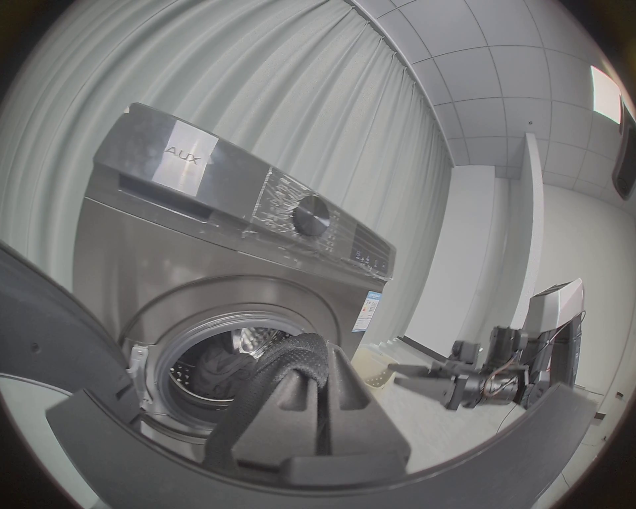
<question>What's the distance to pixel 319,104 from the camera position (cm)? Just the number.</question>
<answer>76.6</answer>
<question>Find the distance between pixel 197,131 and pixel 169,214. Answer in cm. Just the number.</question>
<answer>10.4</answer>
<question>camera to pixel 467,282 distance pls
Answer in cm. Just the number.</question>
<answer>181.4</answer>
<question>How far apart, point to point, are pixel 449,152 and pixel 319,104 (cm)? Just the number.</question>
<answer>260.7</answer>
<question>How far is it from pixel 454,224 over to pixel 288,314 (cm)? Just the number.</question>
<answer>278.0</answer>
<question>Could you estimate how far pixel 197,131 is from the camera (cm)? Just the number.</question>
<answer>15.1</answer>
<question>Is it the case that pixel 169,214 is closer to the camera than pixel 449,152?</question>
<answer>Yes.</answer>
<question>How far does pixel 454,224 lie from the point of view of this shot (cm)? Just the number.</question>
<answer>208.7</answer>
